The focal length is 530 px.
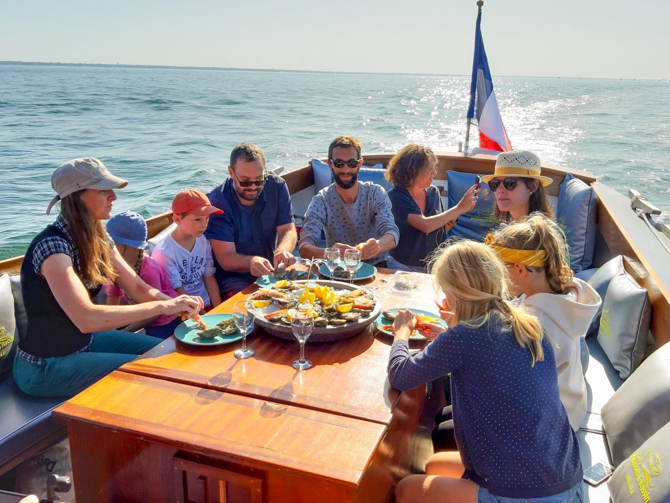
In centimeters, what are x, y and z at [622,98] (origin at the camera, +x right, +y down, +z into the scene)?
(1786, -953, 3320)

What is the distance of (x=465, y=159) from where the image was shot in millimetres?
4595

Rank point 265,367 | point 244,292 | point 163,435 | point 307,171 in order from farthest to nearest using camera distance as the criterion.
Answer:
point 307,171, point 244,292, point 265,367, point 163,435

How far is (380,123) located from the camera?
1723 centimetres

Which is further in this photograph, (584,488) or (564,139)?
(564,139)

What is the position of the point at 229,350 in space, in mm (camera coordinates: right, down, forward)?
(-343, 323, 1725)

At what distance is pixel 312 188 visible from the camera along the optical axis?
474cm

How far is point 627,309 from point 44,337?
7.66 feet

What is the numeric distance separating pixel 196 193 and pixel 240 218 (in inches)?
19.8

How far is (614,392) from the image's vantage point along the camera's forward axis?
84.1 inches

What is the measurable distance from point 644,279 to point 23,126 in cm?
1666

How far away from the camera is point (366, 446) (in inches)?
48.9

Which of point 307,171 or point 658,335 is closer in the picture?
point 658,335

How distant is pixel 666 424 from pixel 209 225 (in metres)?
2.18

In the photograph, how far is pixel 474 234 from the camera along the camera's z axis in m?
4.17

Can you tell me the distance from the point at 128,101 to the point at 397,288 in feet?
77.0

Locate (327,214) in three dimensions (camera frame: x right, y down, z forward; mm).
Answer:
(-47, -227, 3263)

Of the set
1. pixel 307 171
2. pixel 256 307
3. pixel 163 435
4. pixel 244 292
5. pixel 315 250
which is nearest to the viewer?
pixel 163 435

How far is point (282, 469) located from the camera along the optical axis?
1172mm

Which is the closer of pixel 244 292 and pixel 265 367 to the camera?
pixel 265 367

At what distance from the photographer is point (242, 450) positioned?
1223 mm

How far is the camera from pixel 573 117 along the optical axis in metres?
19.7

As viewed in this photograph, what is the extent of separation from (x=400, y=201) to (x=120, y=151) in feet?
34.8
